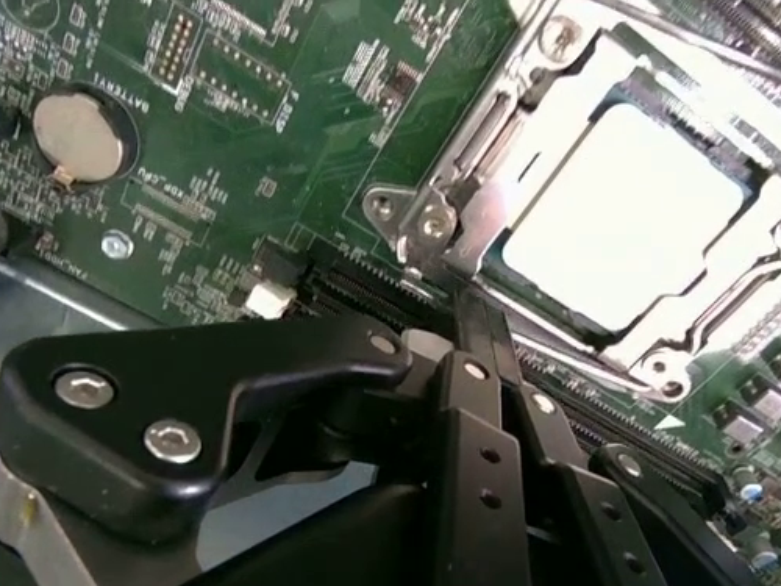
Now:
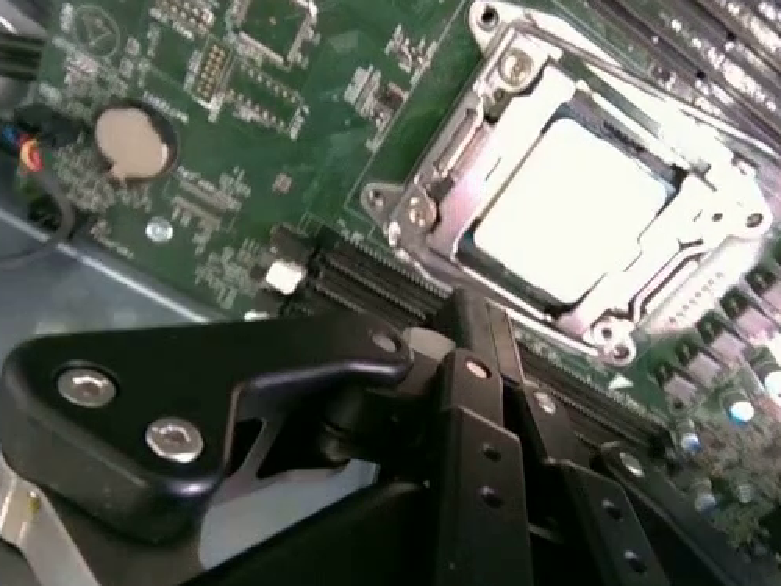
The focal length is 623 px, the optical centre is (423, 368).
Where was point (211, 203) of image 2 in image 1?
[180, 213]
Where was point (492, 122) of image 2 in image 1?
[529, 109]
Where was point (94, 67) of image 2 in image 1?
[31, 44]
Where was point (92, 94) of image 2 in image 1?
[30, 78]
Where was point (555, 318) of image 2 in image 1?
[598, 349]
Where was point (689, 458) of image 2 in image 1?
[746, 508]
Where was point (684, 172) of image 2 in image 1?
[764, 171]
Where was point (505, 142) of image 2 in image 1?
[544, 135]
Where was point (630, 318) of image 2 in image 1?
[687, 348]
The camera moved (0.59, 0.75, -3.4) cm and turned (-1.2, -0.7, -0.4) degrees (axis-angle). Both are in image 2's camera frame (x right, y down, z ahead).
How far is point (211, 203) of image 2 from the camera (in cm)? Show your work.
In image 1: (180, 213)
Lens distortion: small
Without the rotation = (180, 213) rotated by (1.2, 0.7, 0.4) degrees = (189, 198)
Parallax in x = 189 - 211 = -22 px
Pixels from centre = 189 - 423 = -234 px
Depth = (focal length * move right - pixels from centre * move ahead) / parallax = (623 * 0.59 - (-234) * (-3.4)) / (-22) = (367.57 - 795.6) / (-22) = -428.03 / (-22) = 19.5 cm
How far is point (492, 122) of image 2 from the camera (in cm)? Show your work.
In image 1: (529, 109)
Lens distortion: small
Without the rotation = (529, 109) rotated by (1.2, 0.7, 0.4) degrees = (540, 94)
Parallax in x = 540 - 492 = 48 px
Pixels from centre = 540 - 423 = 117 px
Depth = (focal length * move right - pixels from centre * move ahead) / parallax = (623 * 0.59 - 117 * (-3.4)) / 48 = (367.57 - (-397.8)) / 48 = 765.37 / 48 = 15.9 cm
